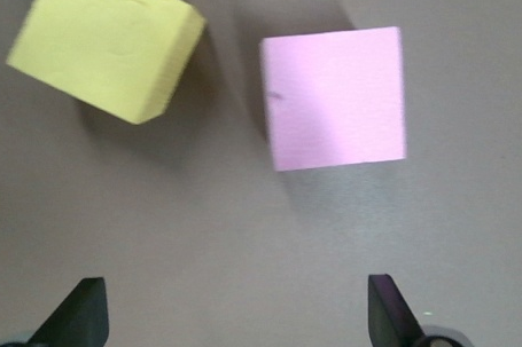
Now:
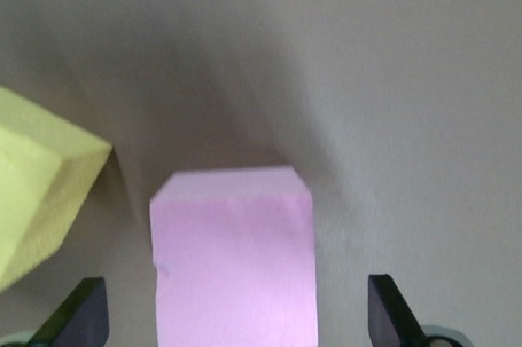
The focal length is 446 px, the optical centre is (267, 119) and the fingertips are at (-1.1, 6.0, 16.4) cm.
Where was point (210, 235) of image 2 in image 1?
[315, 65]
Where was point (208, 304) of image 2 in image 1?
[314, 122]
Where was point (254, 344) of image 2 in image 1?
[352, 155]
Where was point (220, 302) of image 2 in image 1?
[324, 121]
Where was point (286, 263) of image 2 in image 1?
[378, 89]
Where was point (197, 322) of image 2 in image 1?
[306, 137]
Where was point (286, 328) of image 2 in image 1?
[377, 142]
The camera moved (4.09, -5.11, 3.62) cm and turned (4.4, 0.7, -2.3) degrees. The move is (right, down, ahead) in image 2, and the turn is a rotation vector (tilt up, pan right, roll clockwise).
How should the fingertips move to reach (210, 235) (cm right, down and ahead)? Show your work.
In image 1: (315, 65)
Lens distortion: small
With the camera's turn undone = (315, 65) rotated by (-4.4, -0.7, 2.3) degrees = (311, 101)
Shift in y = 101 - 235 = -134 px
Pixels from centre = 101 - 119 = -18 px
Depth = (focal length × move down - pixels from centre × move ahead) / shift = (446 × (-5.11) - (-18) × 3.62) / (-134) = (-2279.06 - (-65.16)) / (-134) = -2213.9 / (-134) = 16.5 cm
Right of the camera = (x - centre x) × depth / focal length = (210 - 267) × 16.5 / 446 = -2.1 cm
Down from the camera = (y - centre y) × depth / focal length = (235 - 119) × 16.5 / 446 = 4.3 cm
Offset = (right, down, depth) - fingertips = (-2.1, 4.3, 16.5) - (-1.1, 6.0, 16.4) = (-1.0, -1.7, 0.1) cm
Between the fingers? maybe
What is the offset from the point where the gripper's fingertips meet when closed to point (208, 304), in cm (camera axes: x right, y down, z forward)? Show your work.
In image 1: (314, 122)
Lens distortion: small
With the camera's turn undone = (314, 122) rotated by (-4.4, -0.7, 2.3) degrees = (308, 158)
Shift in y = 158 - 304 = -146 px
Pixels from centre = 158 - 119 = 39 px
Depth = (focal length × move down - pixels from centre × move ahead) / shift = (446 × (-5.11) - 39 × 3.62) / (-146) = (-2279.06 - 141.18) / (-146) = -2420.24 / (-146) = 16.6 cm
Right of the camera = (x - centre x) × depth / focal length = (208 - 267) × 16.6 / 446 = -2.2 cm
Down from the camera = (y - centre y) × depth / focal length = (304 - 119) × 16.6 / 446 = 6.9 cm
Offset = (right, down, depth) - fingertips = (-2.2, 6.9, 16.6) - (-1.1, 6.0, 16.4) = (-1.1, 0.9, 0.2) cm
Between the fingers? yes
